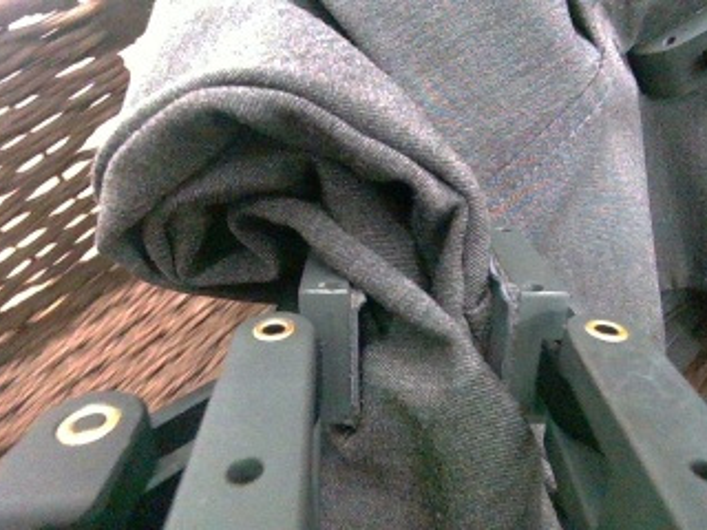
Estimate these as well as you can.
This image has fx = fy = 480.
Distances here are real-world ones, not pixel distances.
**Question:** If I drew a straight line from the spot at pixel (343, 248) to the spot at pixel (217, 215), how long would it be? Roughly is fine.
**Answer:** 3 cm

**Question:** Estimate the distance from the camera to the spot at pixel (297, 473). Roughly is fine.
**Answer:** 5 cm

**Question:** Does the spot at pixel (217, 215) fall at a range of less than 23 cm from the camera? Reply YES or NO.
**Answer:** YES

**Question:** Check: the spot at pixel (551, 352) nearer than 5 cm to camera? Reply YES or NO.
**Answer:** NO

**Question:** What's the depth to the spot at pixel (425, 500)? Roughly is fine.
**Answer:** 8 cm

**Question:** Taking depth into account, what's the distance between the spot at pixel (361, 241) and the spot at pixel (469, 213)? Roughly is fine.
**Answer:** 2 cm

